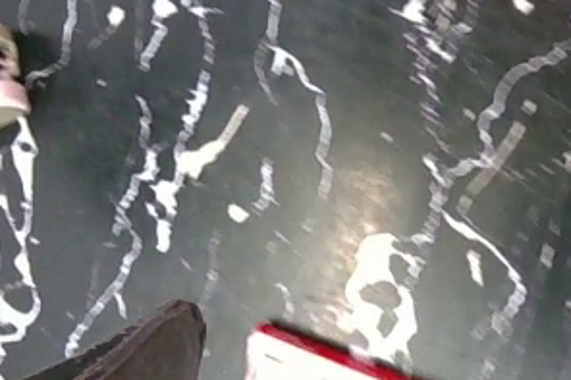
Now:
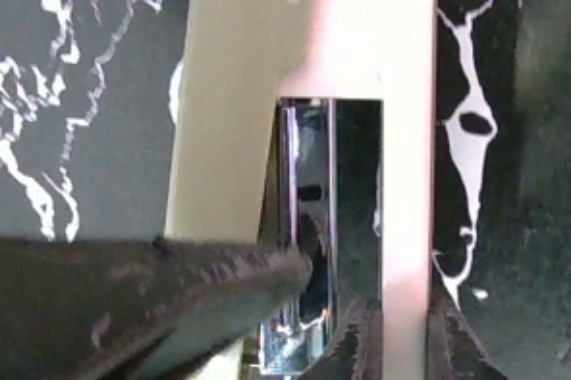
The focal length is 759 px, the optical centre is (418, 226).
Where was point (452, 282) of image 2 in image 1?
[20, 235]
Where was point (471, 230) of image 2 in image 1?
[27, 204]
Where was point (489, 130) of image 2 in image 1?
[31, 149]
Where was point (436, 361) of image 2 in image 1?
on the gripper
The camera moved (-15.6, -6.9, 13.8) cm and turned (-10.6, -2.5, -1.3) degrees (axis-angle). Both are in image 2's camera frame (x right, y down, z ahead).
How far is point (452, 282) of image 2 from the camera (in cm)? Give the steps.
Match in image 1: (20, 235)
Lens distortion: small
Corrected for the turn = (20, 235) rotated by (10.6, 2.5, 1.3) degrees = (57, 86)
Disparity in x = 57 - 452 = -395 px
Pixels from centre = 57 - 418 = -361 px
Depth = (focal length * move right - pixels from centre * move ahead) / disparity = (759 * (-15.6) - (-361) * 13.8) / (-395) = (-11840.4 - (-4981.8)) / (-395) = -6858.6 / (-395) = 17.4 cm
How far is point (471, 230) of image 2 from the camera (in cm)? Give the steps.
Match in image 1: (27, 204)
Lens distortion: small
Corrected for the turn = (27, 204) rotated by (10.6, 2.5, 1.3) degrees = (62, 54)
Disparity in x = 62 - 471 = -409 px
Pixels from centre = 62 - 418 = -356 px
Depth = (focal length * move right - pixels from centre * move ahead) / disparity = (759 * (-15.6) - (-356) * 13.8) / (-409) = (-11840.4 - (-4912.8)) / (-409) = -6927.6 / (-409) = 16.9 cm
